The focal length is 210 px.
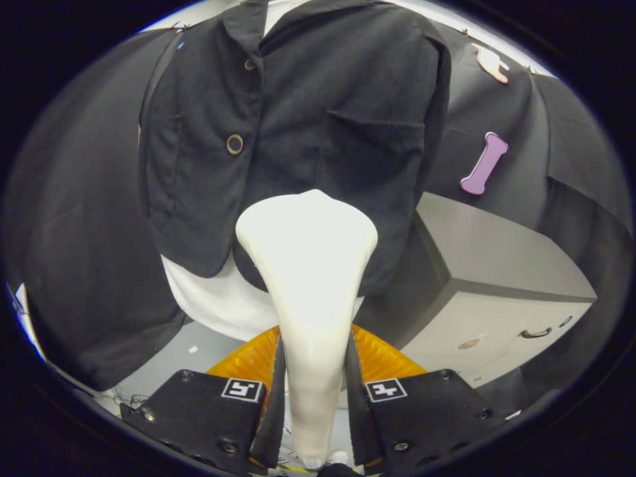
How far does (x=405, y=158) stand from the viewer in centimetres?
17.0

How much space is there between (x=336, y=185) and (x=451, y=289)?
14.7 centimetres

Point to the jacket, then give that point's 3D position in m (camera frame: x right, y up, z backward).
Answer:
(300, 120), at (-0.016, 0.122, -0.164)

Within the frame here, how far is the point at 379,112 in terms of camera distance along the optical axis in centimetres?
15.3

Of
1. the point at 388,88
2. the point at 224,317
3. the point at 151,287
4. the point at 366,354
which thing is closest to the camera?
the point at 366,354

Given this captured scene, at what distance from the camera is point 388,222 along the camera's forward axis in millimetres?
198

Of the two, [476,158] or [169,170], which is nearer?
[169,170]

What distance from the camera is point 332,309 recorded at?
0.121 meters

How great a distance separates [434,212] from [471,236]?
7.0 centimetres

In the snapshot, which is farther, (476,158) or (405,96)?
(476,158)

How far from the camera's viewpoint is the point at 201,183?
201 millimetres

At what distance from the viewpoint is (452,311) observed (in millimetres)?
163

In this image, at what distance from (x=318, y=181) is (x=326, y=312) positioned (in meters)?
0.131

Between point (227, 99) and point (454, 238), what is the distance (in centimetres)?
29.8

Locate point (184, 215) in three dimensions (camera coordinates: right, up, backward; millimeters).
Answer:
(-164, 33, -223)

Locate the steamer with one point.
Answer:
(307, 265)

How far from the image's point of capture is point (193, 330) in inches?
39.52

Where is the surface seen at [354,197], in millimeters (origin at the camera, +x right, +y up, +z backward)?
(34, 44, -194)

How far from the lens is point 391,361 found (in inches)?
3.36
